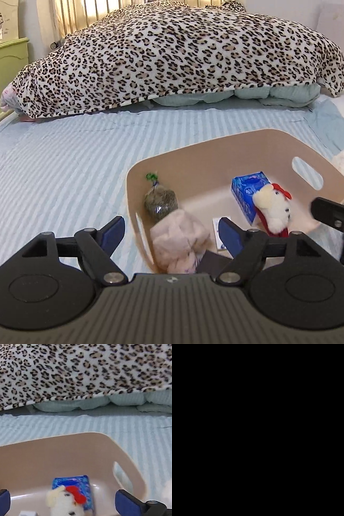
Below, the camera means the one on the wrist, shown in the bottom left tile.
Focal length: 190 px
Of the spot at (157, 466) and the beige plastic basket near (41, 443), the more distant from the viewpoint is the spot at (157, 466).
The leopard-print blanket near (79, 364) lies at roughly 62.4 centimeters from the camera.
Of the spot at (33, 450) and the spot at (75, 379), the one nearer the lens is the spot at (33, 450).
Checking the spot at (167, 355) against the spot at (83, 491), the farther from the camera turns out to be the spot at (167, 355).
As far as I can tell, the spot at (166, 463) is 42.6 centimeters from the camera.
Looking through the camera, the spot at (87, 405) is about 72.8 centimeters away.
